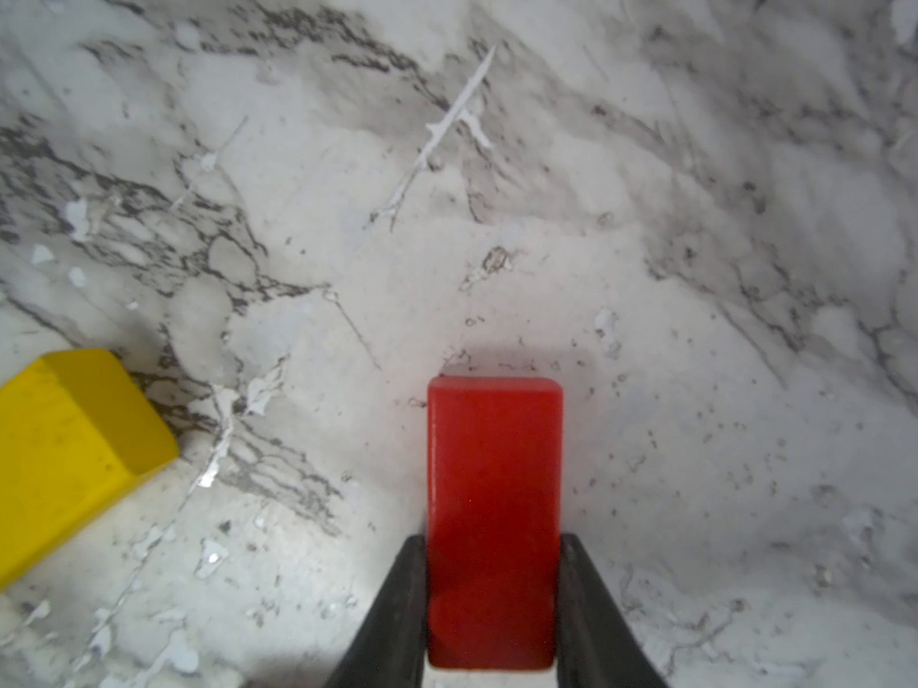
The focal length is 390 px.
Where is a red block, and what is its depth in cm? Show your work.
Pixel: (496, 419)
Endpoints: (428, 521), (558, 524)
Span in pixels = √((558 - 428)² + (524 - 521)²) = 130 px
Actual span ≈ 2.8 cm
Distance from the camera = focal length × actual span / span in pixels = 390 × 2.8 / 130 = 8.4 cm
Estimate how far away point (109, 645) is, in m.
0.096
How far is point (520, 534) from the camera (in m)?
0.083
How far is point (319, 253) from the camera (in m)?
0.092
